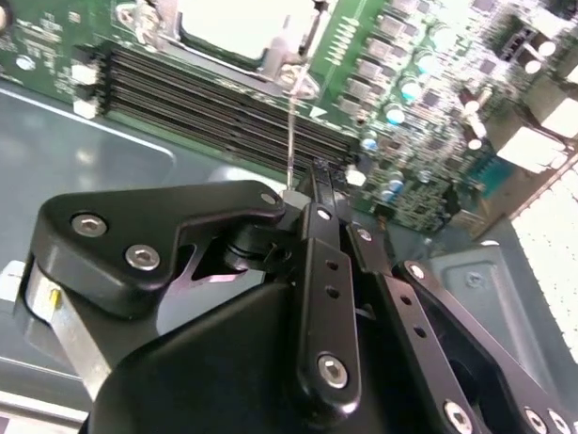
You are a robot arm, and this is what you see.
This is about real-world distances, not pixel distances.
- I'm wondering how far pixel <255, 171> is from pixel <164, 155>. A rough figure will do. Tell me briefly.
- Going straight from pixel <164, 155> to pixel <255, 171> covers 2 in.
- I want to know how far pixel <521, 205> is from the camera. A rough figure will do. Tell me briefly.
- From the lens, pixel <521, 205> is about 7 in away.
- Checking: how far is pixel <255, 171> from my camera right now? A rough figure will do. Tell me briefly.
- From the lens, pixel <255, 171> is about 9 in away.
